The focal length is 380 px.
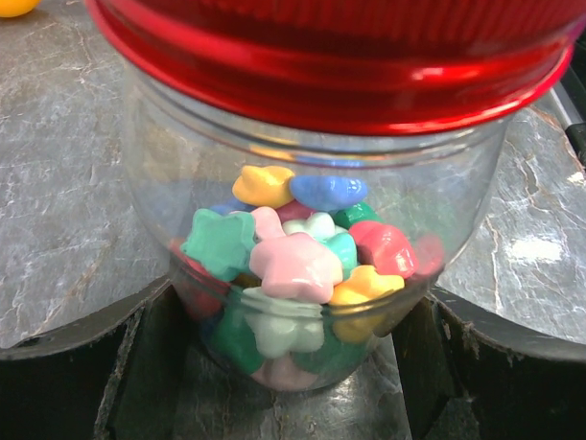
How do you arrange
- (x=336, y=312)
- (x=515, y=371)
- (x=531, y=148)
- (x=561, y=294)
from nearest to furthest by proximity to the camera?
(x=515, y=371)
(x=336, y=312)
(x=561, y=294)
(x=531, y=148)

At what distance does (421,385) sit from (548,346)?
0.148 ft

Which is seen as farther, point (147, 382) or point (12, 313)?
point (12, 313)

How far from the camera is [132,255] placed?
0.158 metres

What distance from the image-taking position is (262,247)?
96mm

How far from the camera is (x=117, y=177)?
18.2 centimetres

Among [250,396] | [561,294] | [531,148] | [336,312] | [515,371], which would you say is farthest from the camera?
[531,148]

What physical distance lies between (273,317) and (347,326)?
1.9 centimetres

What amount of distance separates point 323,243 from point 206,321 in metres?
0.046

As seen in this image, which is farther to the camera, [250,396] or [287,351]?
[250,396]

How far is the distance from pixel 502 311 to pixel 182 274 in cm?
13.0

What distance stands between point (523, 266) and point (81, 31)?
0.964ft

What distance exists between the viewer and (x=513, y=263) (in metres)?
0.168

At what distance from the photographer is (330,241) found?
9.9 cm

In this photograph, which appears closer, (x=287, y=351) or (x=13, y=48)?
(x=287, y=351)

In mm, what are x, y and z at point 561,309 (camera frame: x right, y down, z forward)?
(114, 38, 157)

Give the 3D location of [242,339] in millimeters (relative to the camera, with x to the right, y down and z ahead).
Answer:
(-14, 34, 106)

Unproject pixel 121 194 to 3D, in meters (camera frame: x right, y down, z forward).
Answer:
(-0.080, -0.012, 0.176)

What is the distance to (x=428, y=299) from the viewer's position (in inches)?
4.08

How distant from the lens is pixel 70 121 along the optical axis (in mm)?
200

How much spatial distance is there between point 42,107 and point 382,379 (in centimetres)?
21.8

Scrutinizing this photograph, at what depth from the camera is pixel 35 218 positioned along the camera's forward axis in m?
0.166

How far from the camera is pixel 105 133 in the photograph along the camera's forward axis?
196 mm
